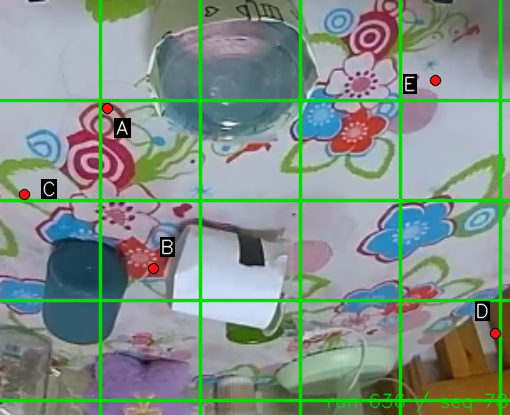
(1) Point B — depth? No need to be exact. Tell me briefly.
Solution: The depth of point B is 16 in.
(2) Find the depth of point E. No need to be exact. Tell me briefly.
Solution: The range from the camera to point E is 11 in.
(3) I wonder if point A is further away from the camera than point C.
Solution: Nope
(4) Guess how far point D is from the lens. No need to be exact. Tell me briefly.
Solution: The depth of point D is 36 in.
